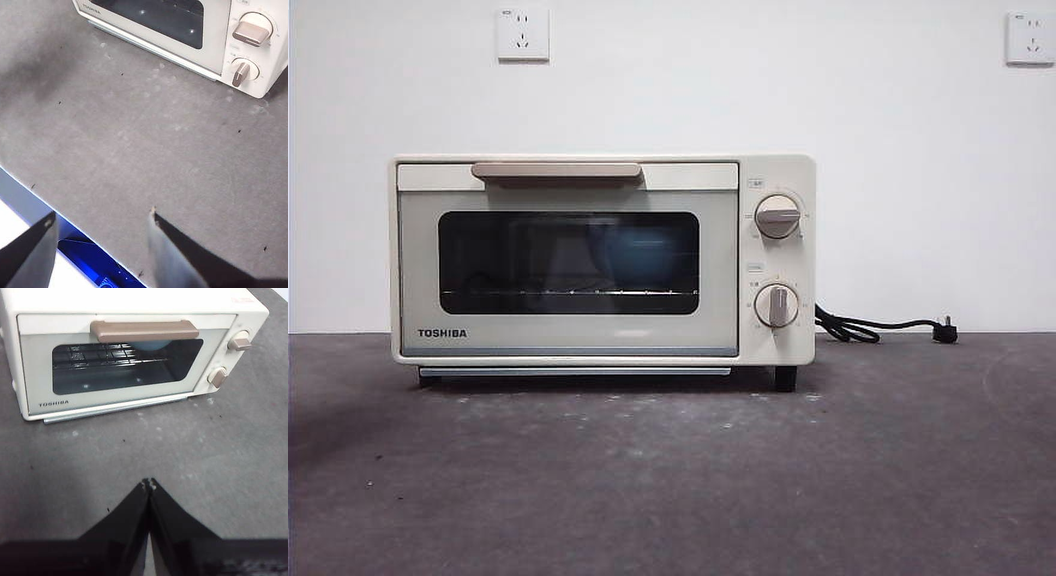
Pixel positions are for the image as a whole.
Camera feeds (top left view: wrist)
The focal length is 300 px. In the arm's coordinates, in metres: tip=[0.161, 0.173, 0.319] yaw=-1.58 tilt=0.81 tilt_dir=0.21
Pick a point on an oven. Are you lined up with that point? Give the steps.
Oven: at (218, 40)
Where the gripper would land if lowered vertically: (150, 271)
Offset right in the image ≈ 0.108 m
Offset up in the image ≈ 0.265 m
Image right, in the arm's axes = (cos(yaw), sin(yaw)) = (cos(-1.58), sin(-1.58)) = (-0.009, -1.000)
Image up, in the arm's axes = (-sin(yaw), cos(yaw)) = (1.000, -0.009)
Move = offset right * image right + offset up * image up = 0.108 * (-0.009, -1.000) + 0.265 * (1.000, -0.009) = (0.264, -0.110) m
Target = tip + move = (0.161, 0.173) + (0.264, -0.110) = (0.425, 0.063) m
Length of the move = sqrt(0.264^2 + (-0.110)^2) = 0.286 m
Lined up (within 0.02 m)? 0.286 >= 0.02, so no
